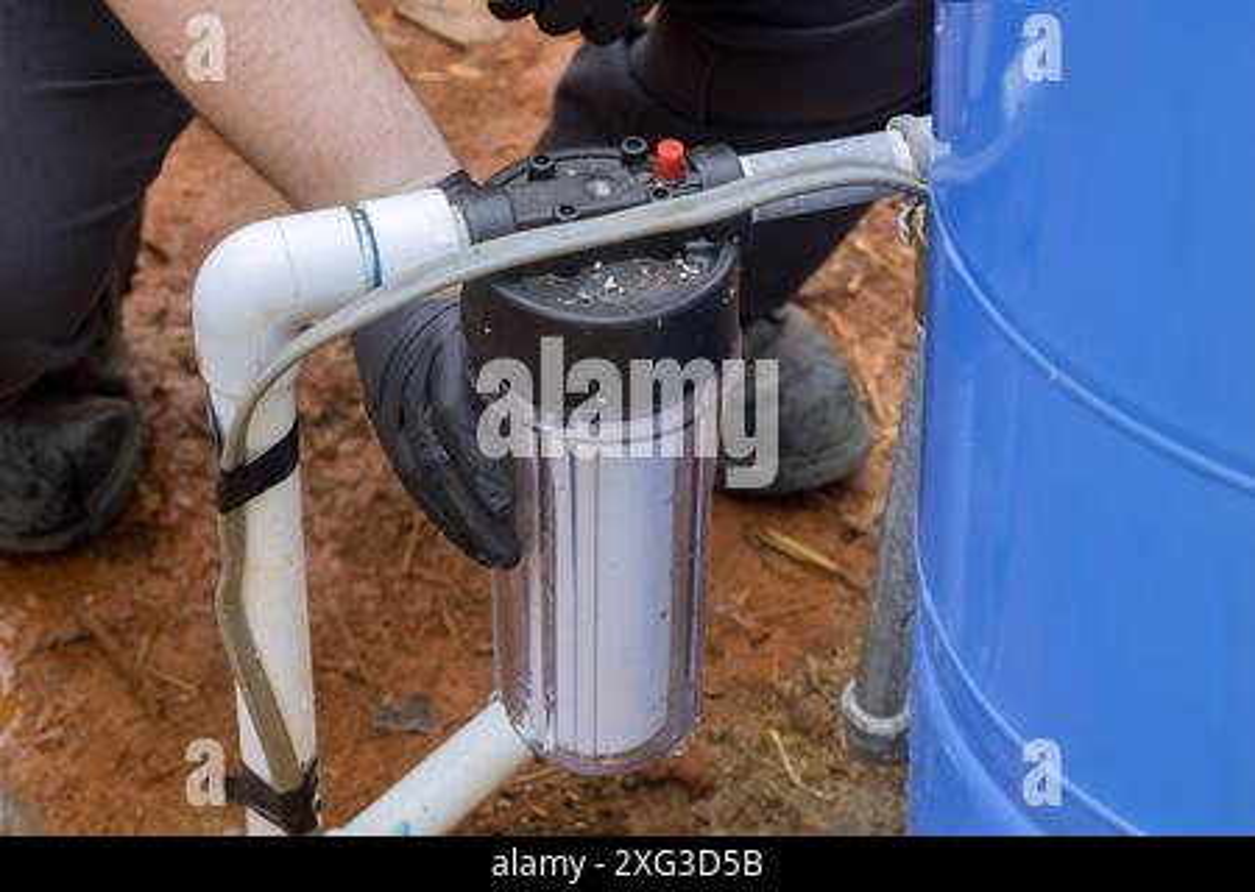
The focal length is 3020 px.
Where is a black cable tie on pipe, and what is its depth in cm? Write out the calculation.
Position in the image: (257, 469)
Edge pixels: (218, 497), (299, 439)
Size in pixels = √((299 − 218)² + (497 − 439)²) = 100 px
Physical size ≈ 4.9 cm
Depth = focal length × physical size ÷ size in pixels = 3020 × 4.9 ÷ 100 = 148.0 cm
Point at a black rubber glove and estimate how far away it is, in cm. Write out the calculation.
Position in the image: (436, 427)
Edge pixels: (391, 316), (497, 567)
Size in pixels = √((497 − 391)² + (567 − 316)²) = 272 px
Physical size ≈ 13.5 cm
Depth = focal length × physical size ÷ size in pixels = 3020 × 13.5 ÷ 272 = 149.9 cm
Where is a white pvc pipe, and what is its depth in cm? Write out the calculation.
Position in the image: (238, 352)
Edge pixels: (249, 832), (316, 213)
Size in pixels = √((316 − 249)² + (832 − 213)²) = 623 px
Physical size ≈ 29.3 cm
Depth = focal length × physical size ÷ size in pixels = 3020 × 29.3 ÷ 623 = 142.0 cm
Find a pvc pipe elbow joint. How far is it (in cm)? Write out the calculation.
Position in the image: (305, 277)
Edge pixels: (196, 338), (447, 202)
Size in pixels = √((447 − 196)² + (338 − 202)²) = 285 px
Physical size ≈ 13.4 cm
Depth = focal length × physical size ÷ size in pixels = 3020 × 13.4 ÷ 285 = 142.0 cm
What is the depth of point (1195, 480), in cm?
127.4
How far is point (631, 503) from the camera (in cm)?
144.8
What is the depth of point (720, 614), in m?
2.169
